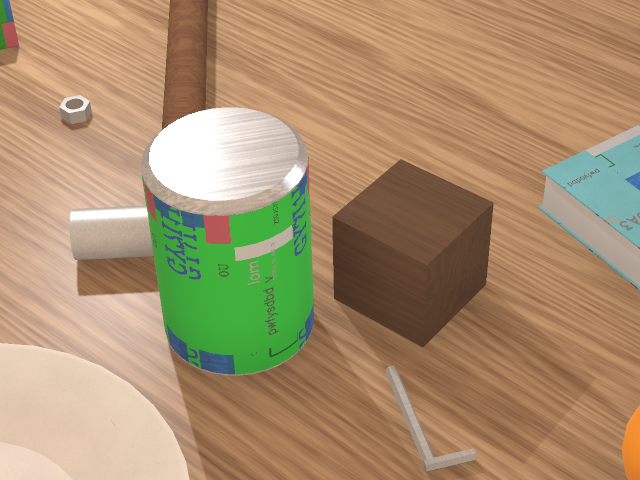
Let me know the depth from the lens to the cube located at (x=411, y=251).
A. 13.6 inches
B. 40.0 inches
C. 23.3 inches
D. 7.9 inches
C

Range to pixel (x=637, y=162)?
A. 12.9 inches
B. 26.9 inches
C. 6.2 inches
B

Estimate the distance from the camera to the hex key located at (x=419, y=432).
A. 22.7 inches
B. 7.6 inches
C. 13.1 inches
A

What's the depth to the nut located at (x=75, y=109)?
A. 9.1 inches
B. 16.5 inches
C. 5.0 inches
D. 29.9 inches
D

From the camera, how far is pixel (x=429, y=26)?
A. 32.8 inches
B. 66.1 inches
A

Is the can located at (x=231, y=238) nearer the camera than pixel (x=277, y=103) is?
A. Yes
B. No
A

